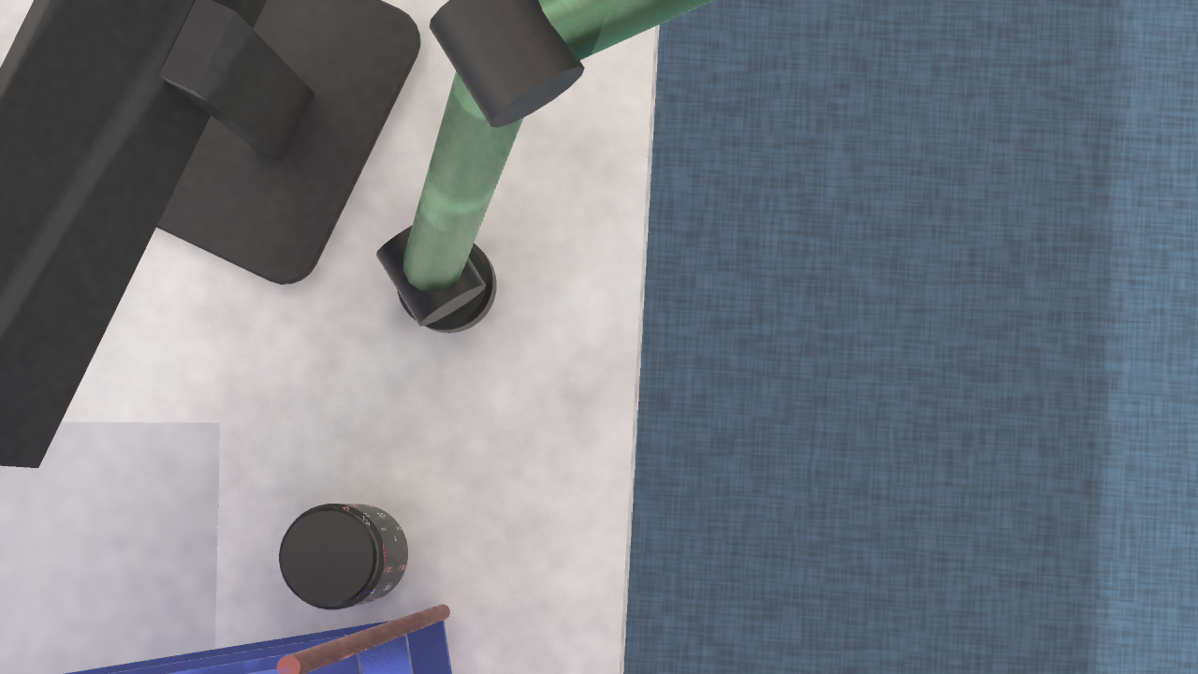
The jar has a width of 0.07 m.
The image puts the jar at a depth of 1.48 m.
